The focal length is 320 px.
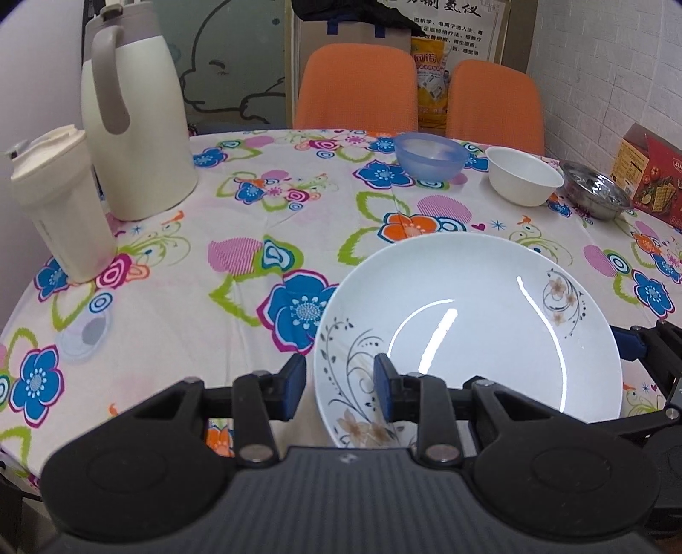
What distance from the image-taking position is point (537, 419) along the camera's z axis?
0.069 metres

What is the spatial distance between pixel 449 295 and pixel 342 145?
36.0 centimetres

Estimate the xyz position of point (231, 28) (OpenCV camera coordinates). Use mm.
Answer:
(-549, -1160, 1010)

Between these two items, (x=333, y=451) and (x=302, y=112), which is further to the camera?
(x=302, y=112)

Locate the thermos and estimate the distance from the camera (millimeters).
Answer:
(137,119), 234 millimeters

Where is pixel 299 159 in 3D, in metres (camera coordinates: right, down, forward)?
(-0.075, -0.177, 0.423)

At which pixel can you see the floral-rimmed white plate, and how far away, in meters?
[469, 332], 0.183 meters

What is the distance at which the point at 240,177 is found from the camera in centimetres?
38.0

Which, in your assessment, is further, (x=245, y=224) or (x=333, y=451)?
(x=245, y=224)

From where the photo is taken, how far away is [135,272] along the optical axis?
249mm

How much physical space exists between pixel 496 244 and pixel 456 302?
1.90 inches

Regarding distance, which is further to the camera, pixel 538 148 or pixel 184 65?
pixel 184 65

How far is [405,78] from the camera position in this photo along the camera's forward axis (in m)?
0.779

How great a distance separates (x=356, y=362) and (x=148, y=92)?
0.322 m

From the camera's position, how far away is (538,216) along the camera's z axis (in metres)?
0.355

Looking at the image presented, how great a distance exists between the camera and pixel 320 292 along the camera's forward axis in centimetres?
24.7

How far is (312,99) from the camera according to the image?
2.725 feet

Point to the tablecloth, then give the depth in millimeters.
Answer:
[212, 272], 255 millimeters

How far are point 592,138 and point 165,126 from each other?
3.804 ft

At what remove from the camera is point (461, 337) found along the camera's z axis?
0.593 ft
